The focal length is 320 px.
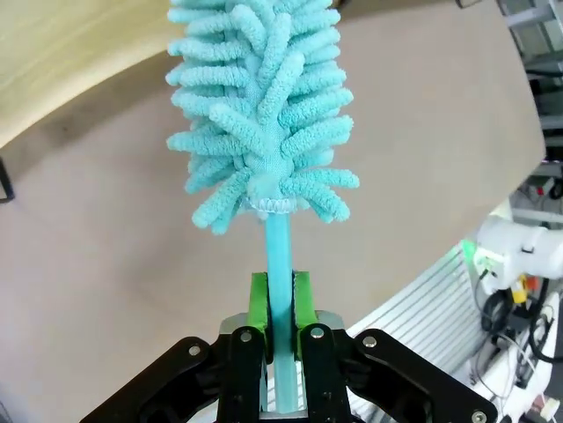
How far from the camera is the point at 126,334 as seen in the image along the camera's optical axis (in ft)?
1.173

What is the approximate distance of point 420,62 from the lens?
44.6 centimetres

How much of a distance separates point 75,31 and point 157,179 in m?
0.204

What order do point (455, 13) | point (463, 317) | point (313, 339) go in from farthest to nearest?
point (463, 317), point (455, 13), point (313, 339)

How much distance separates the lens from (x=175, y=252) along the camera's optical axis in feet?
1.206

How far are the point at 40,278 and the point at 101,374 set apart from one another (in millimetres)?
152

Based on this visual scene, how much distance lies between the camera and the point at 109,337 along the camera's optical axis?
1.152ft

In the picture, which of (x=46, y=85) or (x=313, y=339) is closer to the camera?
(x=313, y=339)

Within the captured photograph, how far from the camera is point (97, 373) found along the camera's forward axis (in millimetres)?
349

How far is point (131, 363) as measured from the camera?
0.363 metres

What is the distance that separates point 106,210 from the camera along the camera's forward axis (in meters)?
0.335

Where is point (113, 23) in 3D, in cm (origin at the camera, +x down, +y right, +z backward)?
(-13.8, -12.1, -17.6)

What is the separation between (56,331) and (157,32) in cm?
37.5

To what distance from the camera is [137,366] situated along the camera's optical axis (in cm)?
36.6

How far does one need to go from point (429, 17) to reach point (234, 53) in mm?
531

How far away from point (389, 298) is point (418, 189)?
178mm

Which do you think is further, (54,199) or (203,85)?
(54,199)

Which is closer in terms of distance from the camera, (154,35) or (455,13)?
(154,35)

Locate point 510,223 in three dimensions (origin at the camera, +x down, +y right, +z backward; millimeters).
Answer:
(18, 576, -662)

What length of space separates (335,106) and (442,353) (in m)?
0.869

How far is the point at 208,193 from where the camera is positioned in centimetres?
37.0

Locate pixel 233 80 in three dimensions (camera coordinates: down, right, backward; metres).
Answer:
(-0.046, -0.016, -0.102)

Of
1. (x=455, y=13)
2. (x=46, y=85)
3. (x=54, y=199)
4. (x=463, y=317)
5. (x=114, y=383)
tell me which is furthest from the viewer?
(x=463, y=317)
